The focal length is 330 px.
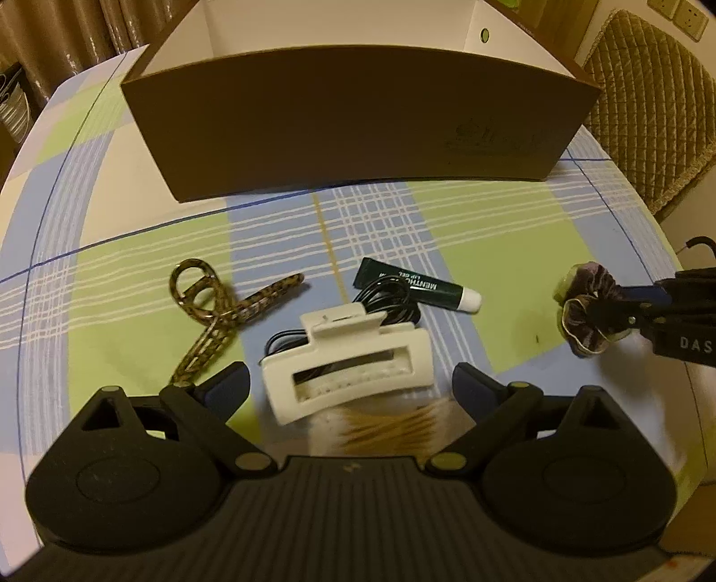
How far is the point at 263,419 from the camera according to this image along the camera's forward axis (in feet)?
0.580

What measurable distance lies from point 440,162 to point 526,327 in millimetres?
142

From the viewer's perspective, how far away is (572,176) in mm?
290

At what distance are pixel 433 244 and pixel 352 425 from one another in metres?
0.142

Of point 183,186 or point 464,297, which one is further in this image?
point 183,186

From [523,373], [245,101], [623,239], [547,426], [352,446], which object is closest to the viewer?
[547,426]

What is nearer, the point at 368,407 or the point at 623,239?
the point at 368,407

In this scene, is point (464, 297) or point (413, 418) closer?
point (413, 418)

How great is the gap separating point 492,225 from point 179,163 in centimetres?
24.3

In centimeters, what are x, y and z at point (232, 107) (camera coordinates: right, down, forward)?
(-7.3, -10.9, 17.3)

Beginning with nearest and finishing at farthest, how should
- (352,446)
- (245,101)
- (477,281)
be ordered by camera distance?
(352,446) → (245,101) → (477,281)

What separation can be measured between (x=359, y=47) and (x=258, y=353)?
18.8 cm

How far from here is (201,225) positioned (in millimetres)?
236

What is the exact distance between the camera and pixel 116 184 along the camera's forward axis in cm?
25.1

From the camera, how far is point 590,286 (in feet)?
0.629

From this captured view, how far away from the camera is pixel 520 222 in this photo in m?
0.253

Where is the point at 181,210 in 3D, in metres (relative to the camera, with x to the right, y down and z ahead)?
(-0.138, -0.061, 0.241)

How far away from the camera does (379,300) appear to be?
19.2 centimetres

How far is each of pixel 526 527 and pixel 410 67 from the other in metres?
0.211

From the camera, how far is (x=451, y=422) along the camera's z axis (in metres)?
0.169

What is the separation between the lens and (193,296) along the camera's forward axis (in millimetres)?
192

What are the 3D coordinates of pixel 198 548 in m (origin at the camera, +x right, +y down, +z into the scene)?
(-0.024, 0.040, 0.035)

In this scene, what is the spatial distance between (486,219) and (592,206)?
14.3cm
